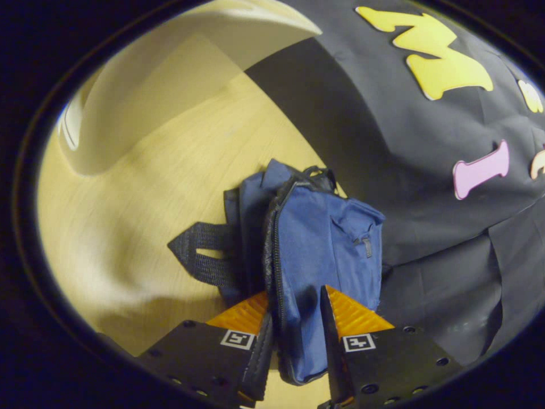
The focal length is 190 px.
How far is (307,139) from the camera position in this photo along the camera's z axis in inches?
19.06

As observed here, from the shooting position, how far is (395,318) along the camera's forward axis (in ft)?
1.823

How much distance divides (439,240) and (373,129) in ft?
2.010

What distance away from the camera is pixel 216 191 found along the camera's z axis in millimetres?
202

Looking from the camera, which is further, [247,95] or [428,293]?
[428,293]

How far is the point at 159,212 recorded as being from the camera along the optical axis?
0.483ft

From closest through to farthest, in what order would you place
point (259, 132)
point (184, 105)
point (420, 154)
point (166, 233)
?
point (166, 233), point (184, 105), point (259, 132), point (420, 154)

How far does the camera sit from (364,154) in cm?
45.2

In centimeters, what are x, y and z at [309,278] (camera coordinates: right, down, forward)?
(3.3, 7.8, 15.8)

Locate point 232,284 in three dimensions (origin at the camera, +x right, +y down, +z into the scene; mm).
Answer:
(-38, 79, 150)

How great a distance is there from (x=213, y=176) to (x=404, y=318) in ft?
3.097

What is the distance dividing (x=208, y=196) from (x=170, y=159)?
63mm

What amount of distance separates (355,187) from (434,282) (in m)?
0.626

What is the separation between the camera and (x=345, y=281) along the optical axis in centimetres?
22.3

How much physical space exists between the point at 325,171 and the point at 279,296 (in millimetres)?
355

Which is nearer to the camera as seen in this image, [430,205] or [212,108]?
[212,108]

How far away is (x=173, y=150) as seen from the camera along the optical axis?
0.176 meters

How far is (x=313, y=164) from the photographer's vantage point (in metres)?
0.450

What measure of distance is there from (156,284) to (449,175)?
27.54 inches

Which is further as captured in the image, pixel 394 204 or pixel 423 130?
pixel 394 204

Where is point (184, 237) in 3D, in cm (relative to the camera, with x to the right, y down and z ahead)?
(-7.7, 3.0, 14.6)

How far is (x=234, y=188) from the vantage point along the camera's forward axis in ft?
0.673

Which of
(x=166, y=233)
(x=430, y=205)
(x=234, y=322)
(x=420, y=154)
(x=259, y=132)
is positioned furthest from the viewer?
(x=430, y=205)
